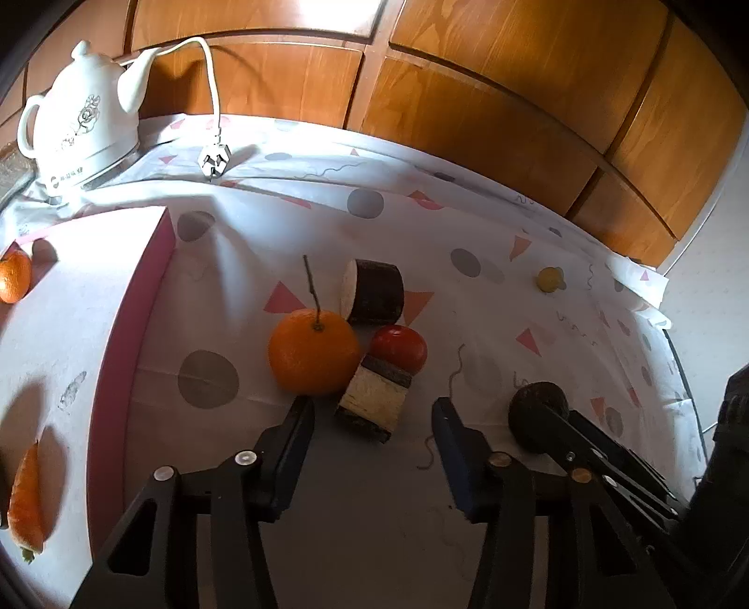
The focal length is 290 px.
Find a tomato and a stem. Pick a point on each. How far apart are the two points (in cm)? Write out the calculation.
Tomato: at (399, 345), depth ~ 13.7 cm
Stem: at (318, 326), depth ~ 11.7 cm
Offset in the image plane ~ 3.6 cm
Depth offset = 13.7 - 11.7 = 2.0 cm
Distance = sqrt(offset in the image plane**2 + depth offset**2) = sqrt(3.6**2 + 2.0**2) = 4.1 cm
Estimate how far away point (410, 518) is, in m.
0.107
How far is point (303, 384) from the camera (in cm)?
11.3
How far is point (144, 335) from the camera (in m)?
0.116
